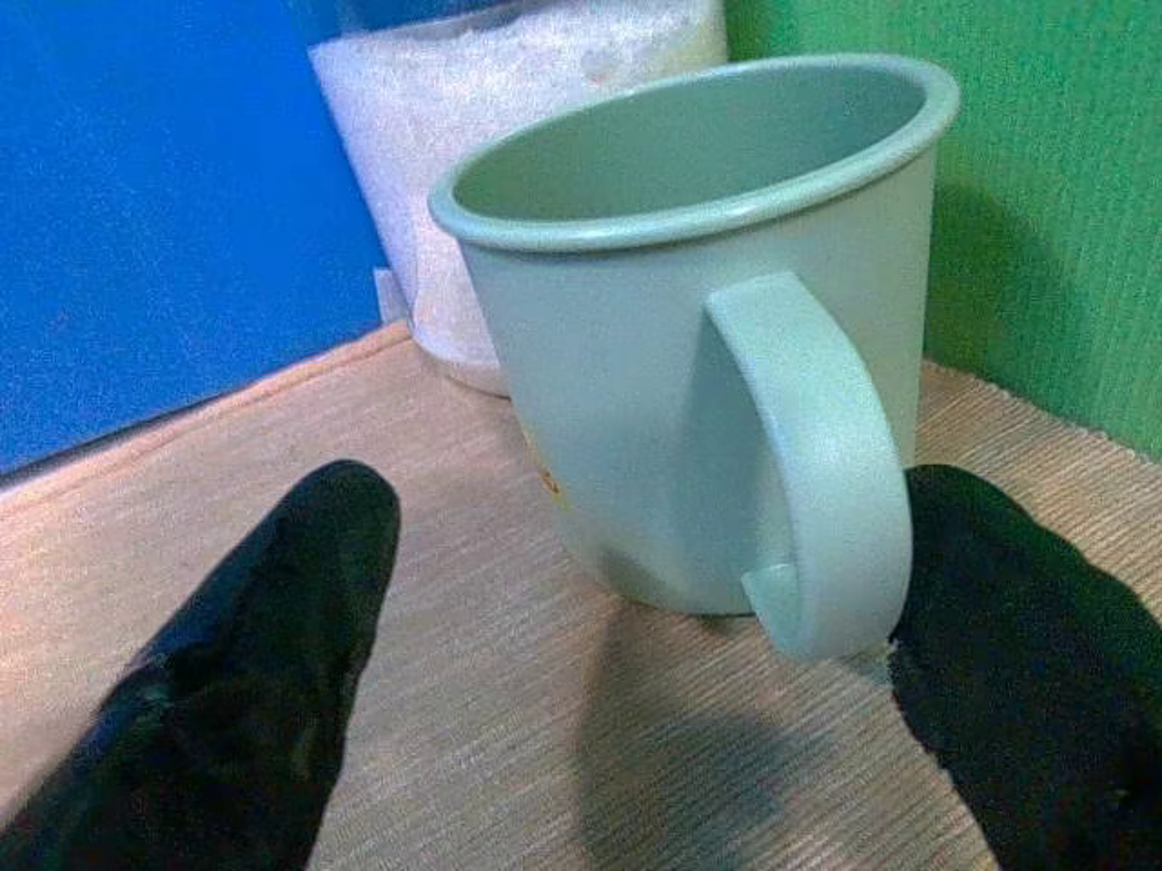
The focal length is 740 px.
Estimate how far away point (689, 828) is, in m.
0.11
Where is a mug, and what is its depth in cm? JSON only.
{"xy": [696, 249], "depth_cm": 8.9}
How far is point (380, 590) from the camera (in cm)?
9.2
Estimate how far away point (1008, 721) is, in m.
0.07
